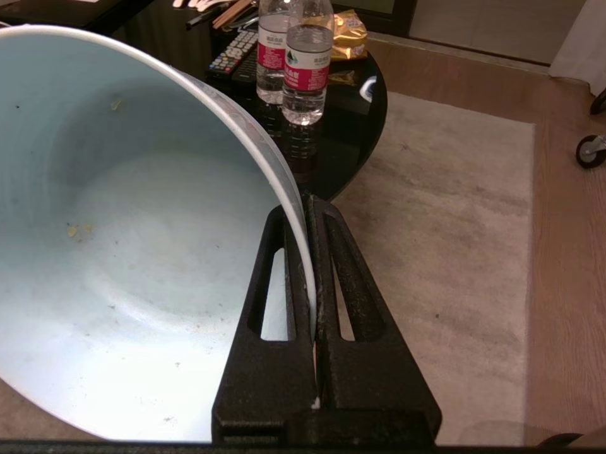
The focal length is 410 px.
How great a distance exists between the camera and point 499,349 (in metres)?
0.889

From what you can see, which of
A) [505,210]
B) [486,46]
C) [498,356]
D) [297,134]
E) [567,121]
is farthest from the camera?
[486,46]

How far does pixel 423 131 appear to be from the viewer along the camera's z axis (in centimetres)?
140.7

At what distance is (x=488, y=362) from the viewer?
2.842 ft

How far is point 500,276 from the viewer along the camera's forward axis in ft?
3.342

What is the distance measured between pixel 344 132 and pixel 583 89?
1500 millimetres

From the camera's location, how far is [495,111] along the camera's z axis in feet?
4.964

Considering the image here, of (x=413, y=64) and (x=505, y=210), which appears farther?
(x=413, y=64)

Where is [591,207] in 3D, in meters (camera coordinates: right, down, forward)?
(0.810, -0.054, 1.213)

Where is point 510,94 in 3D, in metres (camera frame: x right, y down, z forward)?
(0.783, -0.506, 1.612)

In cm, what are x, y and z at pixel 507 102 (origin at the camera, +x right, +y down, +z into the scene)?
(75.2, -46.2, 156.7)

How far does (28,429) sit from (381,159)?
1.111 metres

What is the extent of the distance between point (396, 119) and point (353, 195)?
43.5cm

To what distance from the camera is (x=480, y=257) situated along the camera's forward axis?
1.051 m

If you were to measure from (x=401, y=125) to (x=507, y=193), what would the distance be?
1.354 feet

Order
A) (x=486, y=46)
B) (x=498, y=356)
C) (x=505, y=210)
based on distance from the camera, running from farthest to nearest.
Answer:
(x=486, y=46), (x=505, y=210), (x=498, y=356)

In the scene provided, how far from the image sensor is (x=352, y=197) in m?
1.171

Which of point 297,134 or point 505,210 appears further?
point 505,210

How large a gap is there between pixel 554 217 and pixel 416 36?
44.57 inches

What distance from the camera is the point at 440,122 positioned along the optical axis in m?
1.449

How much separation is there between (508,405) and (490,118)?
1.026 m

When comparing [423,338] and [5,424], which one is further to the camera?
[423,338]

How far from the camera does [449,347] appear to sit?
88.1cm
